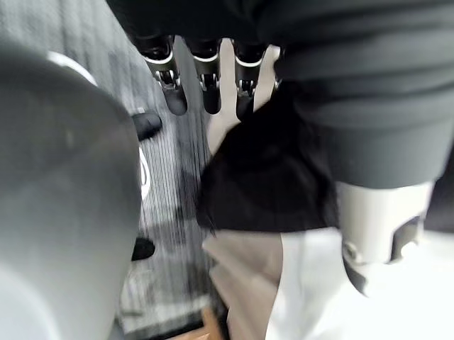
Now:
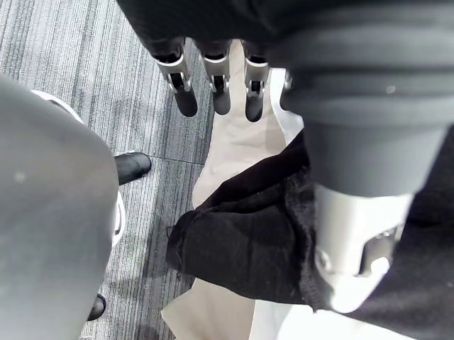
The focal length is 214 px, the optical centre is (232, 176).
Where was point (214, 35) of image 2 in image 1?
on the gripper
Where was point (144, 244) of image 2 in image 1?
[173, 192]
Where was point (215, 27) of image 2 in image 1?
on the gripper
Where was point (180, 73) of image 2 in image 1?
on the gripper
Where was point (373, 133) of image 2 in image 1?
on the gripper
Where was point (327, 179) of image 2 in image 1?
on the gripper
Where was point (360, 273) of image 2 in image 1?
on the gripper
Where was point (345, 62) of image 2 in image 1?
on the gripper
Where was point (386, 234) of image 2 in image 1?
on the gripper
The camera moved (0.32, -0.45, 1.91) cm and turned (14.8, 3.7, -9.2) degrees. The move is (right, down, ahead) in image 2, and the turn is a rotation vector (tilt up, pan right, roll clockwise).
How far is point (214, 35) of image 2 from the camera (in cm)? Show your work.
Same point in image 1: it moves with the camera, so can't triangulate
Depth ≈ 7.0 cm
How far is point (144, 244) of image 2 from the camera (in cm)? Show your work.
Same point in image 1: (173, 192)
Lens distortion: small
Corrected for the turn = (173, 192) rotated by (-14.8, -3.7, 9.2) degrees = (148, 239)
Shift in y = 239 − 244 = -5 px, too small to triangulate
Depth ≈ 62.2 cm
